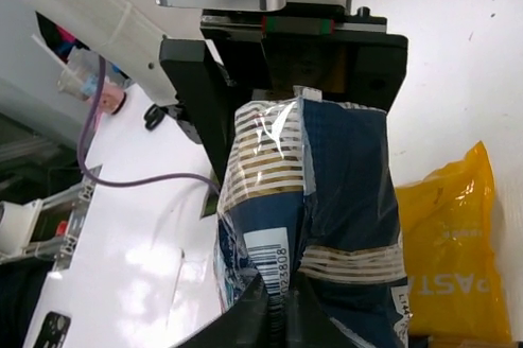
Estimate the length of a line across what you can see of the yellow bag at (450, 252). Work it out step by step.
True span ≈ 13.7 cm
Opposite edges: (442, 169), (460, 336)
Span in the image = √((460 − 442)² + (336 − 169)²) = 168 px
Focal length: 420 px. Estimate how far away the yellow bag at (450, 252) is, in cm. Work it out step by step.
Distance = focal length × true span ÷ span in the image = 420 × 13.7 ÷ 168 = 34.2 cm
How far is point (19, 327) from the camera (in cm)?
87.8
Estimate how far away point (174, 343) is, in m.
0.543
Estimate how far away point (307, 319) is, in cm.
9.8
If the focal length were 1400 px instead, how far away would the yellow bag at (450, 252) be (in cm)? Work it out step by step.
Distance = focal length × true span ÷ span in the image = 1400 × 13.7 ÷ 168 = 114.2 cm
